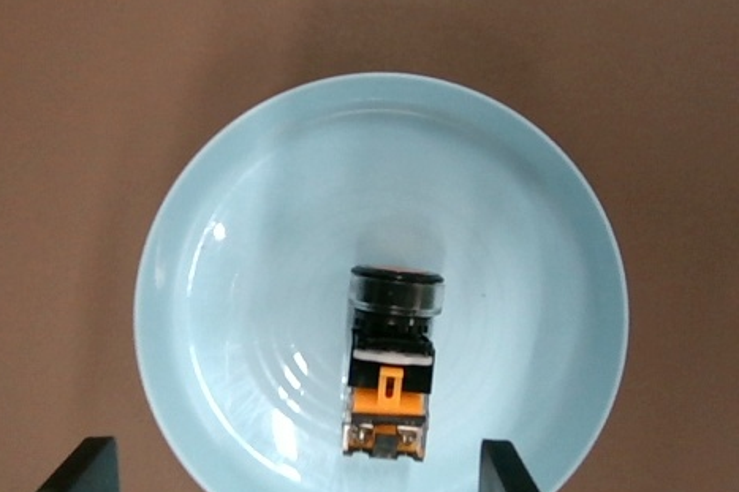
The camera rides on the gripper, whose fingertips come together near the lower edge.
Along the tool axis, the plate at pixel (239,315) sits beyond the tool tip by 3 inches.
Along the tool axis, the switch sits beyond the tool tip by 2 inches.
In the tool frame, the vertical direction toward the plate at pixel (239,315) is up.
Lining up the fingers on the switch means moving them 1 inch right and 1 inch up.
